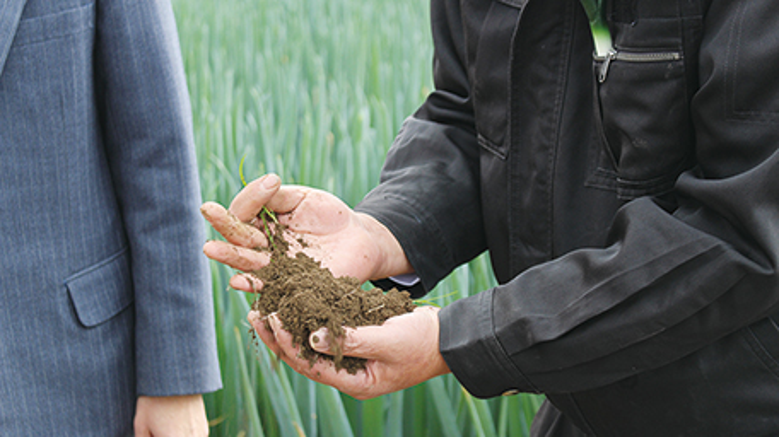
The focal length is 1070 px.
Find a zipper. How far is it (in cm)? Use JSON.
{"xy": [632, 58], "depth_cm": 94.3}
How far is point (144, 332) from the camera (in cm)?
126.9
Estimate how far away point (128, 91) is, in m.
1.22
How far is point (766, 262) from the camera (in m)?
0.87
